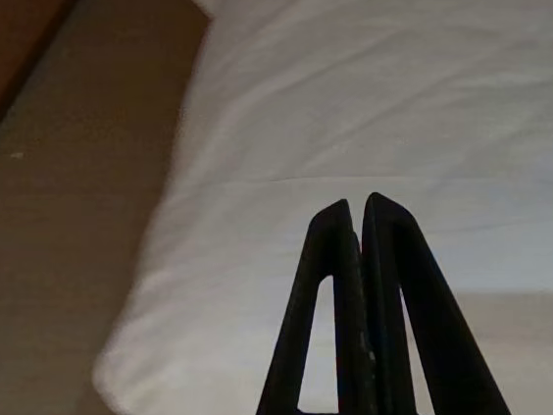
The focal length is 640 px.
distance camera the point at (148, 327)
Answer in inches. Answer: 18.3 in.
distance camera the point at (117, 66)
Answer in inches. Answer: 71.5 in.
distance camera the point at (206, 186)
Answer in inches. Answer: 20.8 in.
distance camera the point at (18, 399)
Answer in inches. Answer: 42.1 in.
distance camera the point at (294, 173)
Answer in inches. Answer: 20.7 in.
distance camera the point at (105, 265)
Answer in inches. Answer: 50.3 in.
